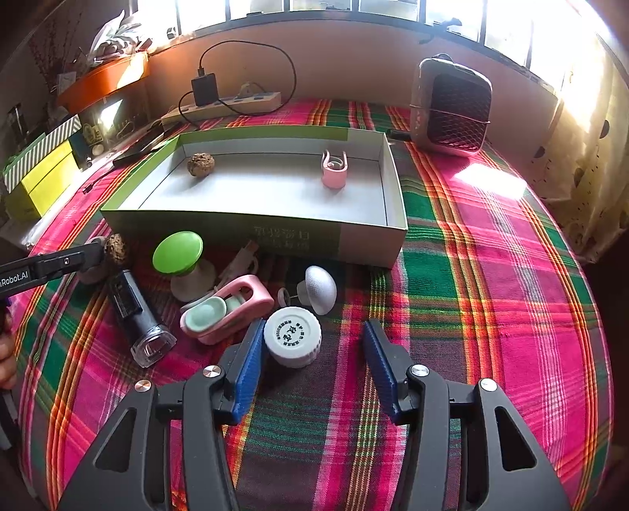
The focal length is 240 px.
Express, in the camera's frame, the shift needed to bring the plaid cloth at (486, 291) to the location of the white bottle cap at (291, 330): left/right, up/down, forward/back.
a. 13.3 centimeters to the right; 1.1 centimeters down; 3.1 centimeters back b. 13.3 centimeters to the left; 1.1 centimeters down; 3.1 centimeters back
b. 13.3 centimeters to the left; 1.1 centimeters down; 3.1 centimeters back
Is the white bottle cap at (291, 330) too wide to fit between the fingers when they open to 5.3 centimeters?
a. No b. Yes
a. No
